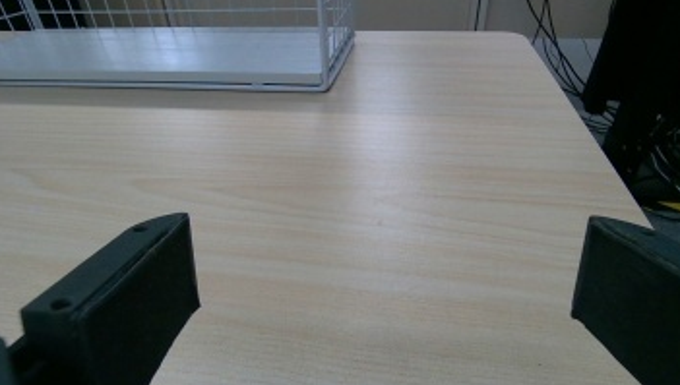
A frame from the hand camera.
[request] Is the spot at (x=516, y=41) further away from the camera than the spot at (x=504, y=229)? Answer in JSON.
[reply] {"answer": true}
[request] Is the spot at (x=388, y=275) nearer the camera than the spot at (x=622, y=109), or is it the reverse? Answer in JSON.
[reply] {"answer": "spot at (x=388, y=275)"}
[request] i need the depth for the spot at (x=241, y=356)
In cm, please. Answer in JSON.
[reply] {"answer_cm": 15.0}
